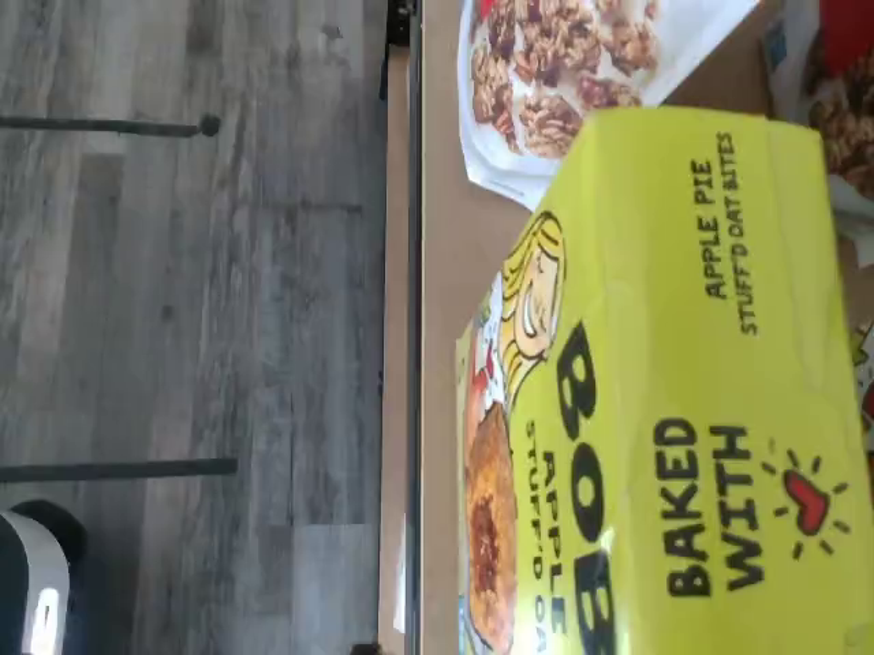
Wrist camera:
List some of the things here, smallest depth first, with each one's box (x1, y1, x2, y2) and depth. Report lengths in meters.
- yellow snack box: [456, 108, 874, 655], 0.141 m
- white granola bag: [457, 0, 757, 210], 0.261 m
- white granola bag: [765, 0, 874, 242], 0.300 m

